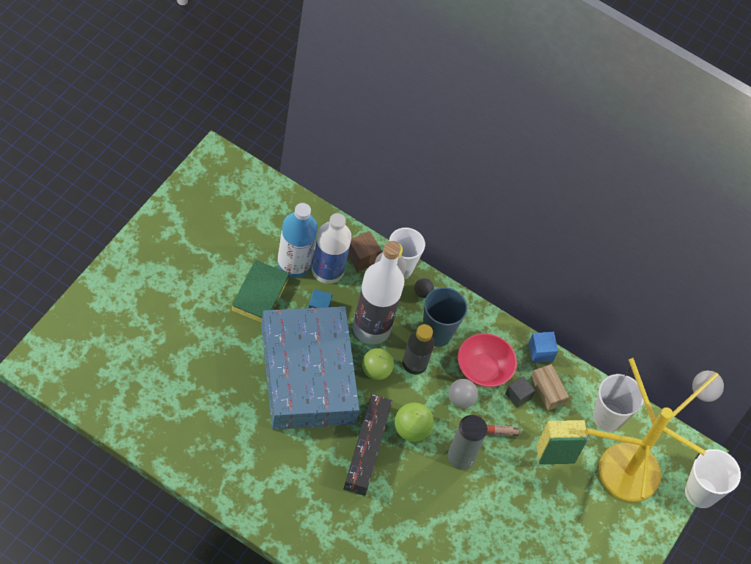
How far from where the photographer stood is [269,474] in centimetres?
311.4

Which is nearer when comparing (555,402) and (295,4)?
(555,402)

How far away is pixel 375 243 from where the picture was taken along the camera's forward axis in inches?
131.44

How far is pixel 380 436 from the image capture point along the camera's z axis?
3141 mm

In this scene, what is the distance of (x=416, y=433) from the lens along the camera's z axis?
313.7 centimetres

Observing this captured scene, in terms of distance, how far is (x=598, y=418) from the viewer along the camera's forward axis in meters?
3.13

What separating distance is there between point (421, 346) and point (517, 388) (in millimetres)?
212

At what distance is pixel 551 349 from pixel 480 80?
1.914 ft

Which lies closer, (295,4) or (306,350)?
(306,350)

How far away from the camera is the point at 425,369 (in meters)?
3.25

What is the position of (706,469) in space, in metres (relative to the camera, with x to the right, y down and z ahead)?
(0.611, 0.346, 3.102)

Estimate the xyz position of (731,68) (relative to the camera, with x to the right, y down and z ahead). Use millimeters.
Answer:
(968, -579, 4569)

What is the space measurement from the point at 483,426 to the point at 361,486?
24.9cm

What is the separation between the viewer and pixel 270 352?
3.17 m

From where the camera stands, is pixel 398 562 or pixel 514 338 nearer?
pixel 398 562

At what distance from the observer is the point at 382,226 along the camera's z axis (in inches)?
159.93

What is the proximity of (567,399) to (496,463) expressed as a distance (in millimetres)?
193

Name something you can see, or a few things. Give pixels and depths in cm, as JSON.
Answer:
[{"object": "ball", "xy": [711, 388], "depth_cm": 304.6}, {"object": "cube", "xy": [543, 346], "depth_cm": 327.5}]
